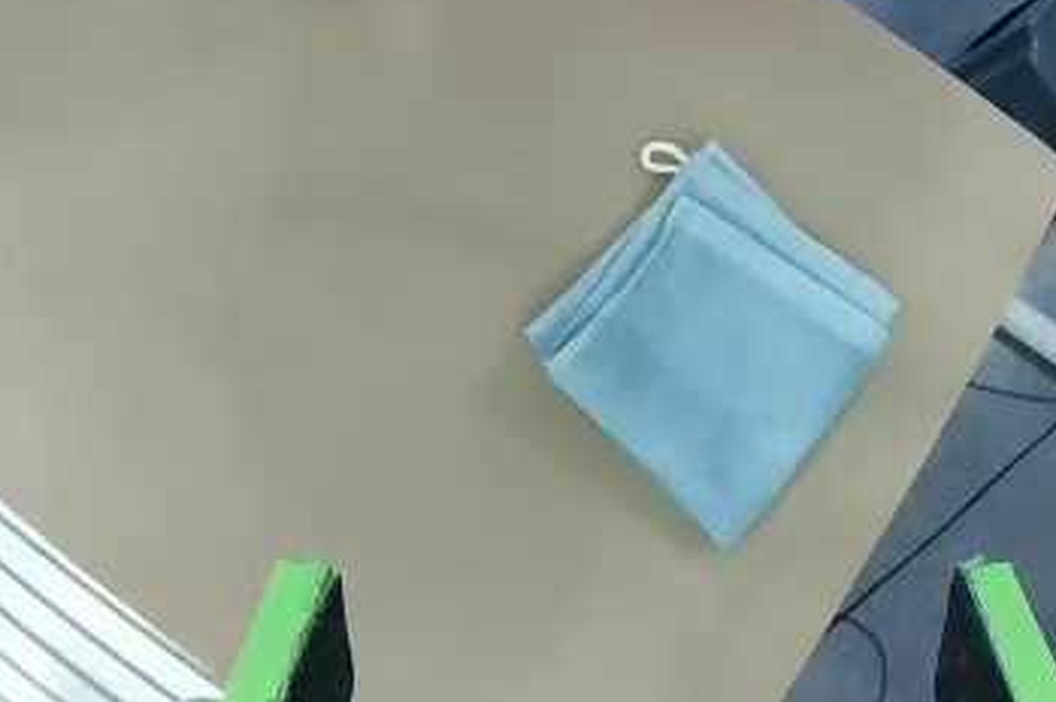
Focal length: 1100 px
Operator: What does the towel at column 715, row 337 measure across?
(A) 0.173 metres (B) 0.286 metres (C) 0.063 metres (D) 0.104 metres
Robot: A
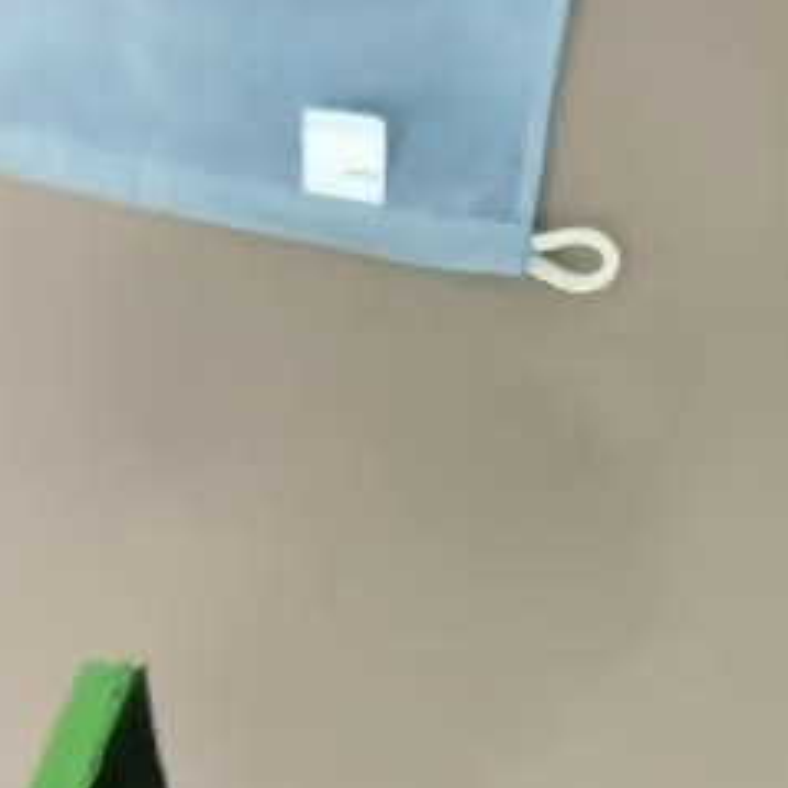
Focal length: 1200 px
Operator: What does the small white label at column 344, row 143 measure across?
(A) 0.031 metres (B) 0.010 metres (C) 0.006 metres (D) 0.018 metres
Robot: A
